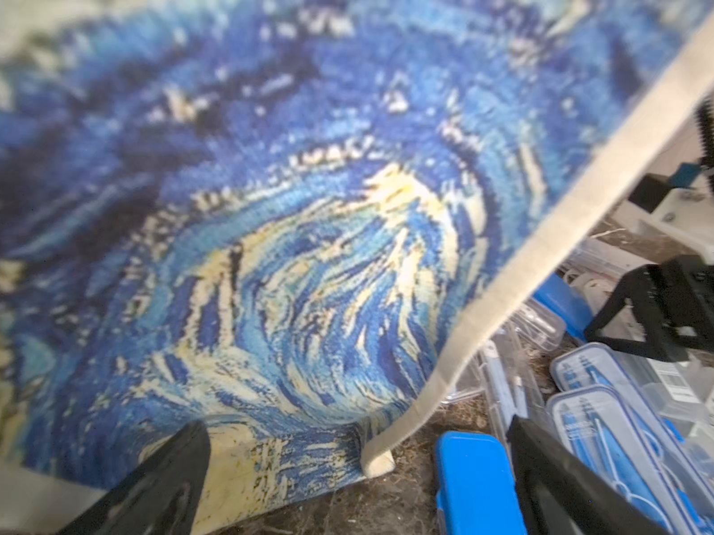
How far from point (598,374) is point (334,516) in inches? About 9.0 inches, straight-line.
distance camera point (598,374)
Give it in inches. About 9.6 inches from the camera.
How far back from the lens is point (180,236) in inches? I'd say 2.4 inches.
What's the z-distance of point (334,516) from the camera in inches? I'd estimate 7.1 inches.
